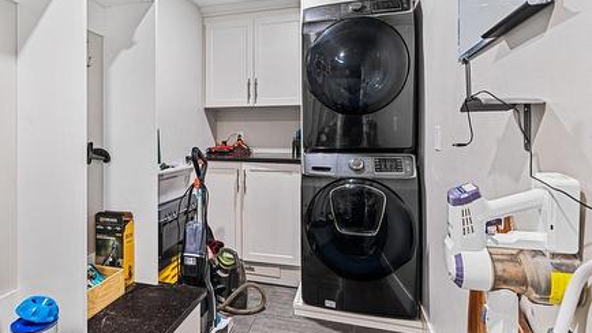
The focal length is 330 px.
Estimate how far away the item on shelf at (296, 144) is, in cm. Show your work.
Endpoints: (297, 129), (296, 159)
Physical span ≈ 24.6 cm
Span in the image = √((297 - 296)² + (159 - 129)²) = 30 px
Distance from the camera = focal length · physical span / span in the image = 330 · 24.6 / 30 = 270.6 cm
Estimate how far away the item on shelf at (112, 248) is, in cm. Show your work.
Endpoints: (127, 211), (126, 287)
Physical span ≈ 30.2 cm
Span in the image = √((127 - 126)² + (287 - 211)²) = 76 px
Distance from the camera = focal length · physical span / span in the image = 330 · 30.2 / 76 = 131.1 cm
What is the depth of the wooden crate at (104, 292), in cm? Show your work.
Endpoints: (97, 266), (97, 314)
Physical span ≈ 17.3 cm
Span in the image = 314 - 266 = 48 px
Distance from the camera = focal length · physical span / span in the image = 330 · 17.3 / 48 = 118.9 cm
